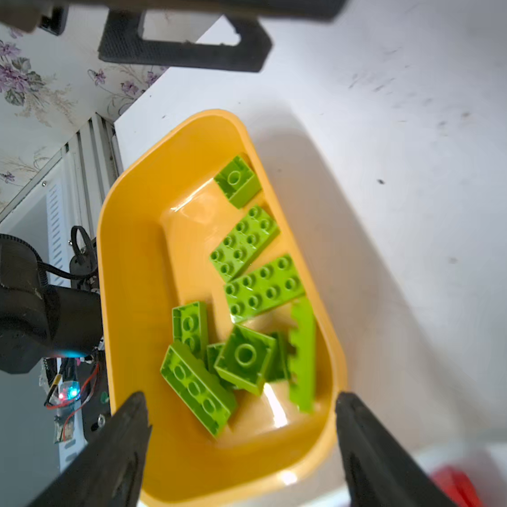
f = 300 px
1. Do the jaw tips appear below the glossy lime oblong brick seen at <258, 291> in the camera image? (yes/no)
Yes.
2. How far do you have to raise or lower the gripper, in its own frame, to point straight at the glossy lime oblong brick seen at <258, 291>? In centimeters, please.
Down by 5.6 cm.
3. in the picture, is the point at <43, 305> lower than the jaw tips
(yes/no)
No.
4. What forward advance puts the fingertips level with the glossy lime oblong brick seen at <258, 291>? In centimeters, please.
About 13.1 cm.
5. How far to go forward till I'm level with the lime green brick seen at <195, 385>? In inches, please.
About 3.6 in.
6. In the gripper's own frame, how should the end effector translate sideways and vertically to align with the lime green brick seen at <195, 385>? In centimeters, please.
Left by 2.9 cm, down by 10.4 cm.
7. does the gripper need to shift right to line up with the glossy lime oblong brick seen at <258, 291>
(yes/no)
Yes.
